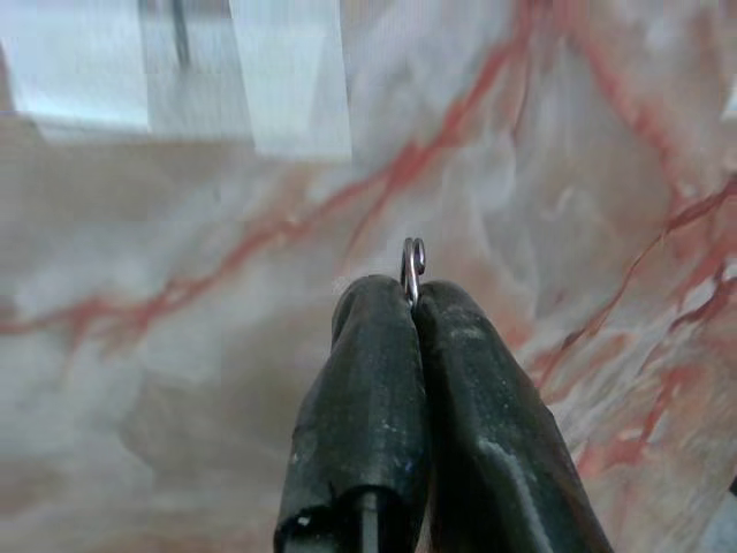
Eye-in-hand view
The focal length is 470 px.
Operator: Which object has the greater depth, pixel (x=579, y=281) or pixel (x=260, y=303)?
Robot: Pixel (x=579, y=281) is the more distant one.
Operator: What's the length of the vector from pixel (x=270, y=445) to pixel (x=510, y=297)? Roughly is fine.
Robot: Straight line: 14 centimetres.
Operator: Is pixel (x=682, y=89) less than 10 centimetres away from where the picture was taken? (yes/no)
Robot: No
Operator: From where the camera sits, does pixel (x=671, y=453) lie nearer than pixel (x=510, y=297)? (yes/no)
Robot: No
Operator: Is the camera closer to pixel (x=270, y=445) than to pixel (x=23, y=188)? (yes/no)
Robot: No
